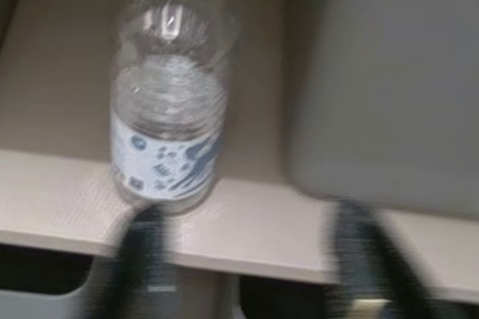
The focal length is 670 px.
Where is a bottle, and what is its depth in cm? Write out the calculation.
Position in the image: (176, 20)
Endpoints: (116, 49), (230, 65)
Size in pixels = sqrt((230 - 116)^2 + (65 - 49)^2) = 115 px
Actual size ≈ 5.8 cm
Depth = focal length * actual size / size in pixels = 670 * 5.8 / 115 = 33.8 cm
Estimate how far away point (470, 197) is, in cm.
42.1
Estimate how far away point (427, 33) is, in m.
0.318
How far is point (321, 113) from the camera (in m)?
0.378
